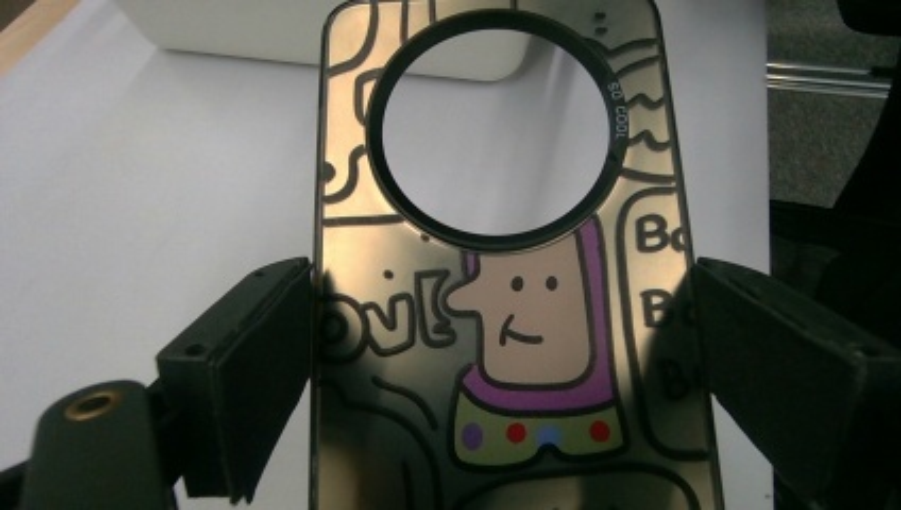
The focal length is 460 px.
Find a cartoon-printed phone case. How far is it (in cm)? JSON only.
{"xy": [511, 394], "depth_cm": 8.3}
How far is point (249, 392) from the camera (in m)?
0.06
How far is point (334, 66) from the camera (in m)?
0.10
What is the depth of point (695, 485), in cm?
7.9
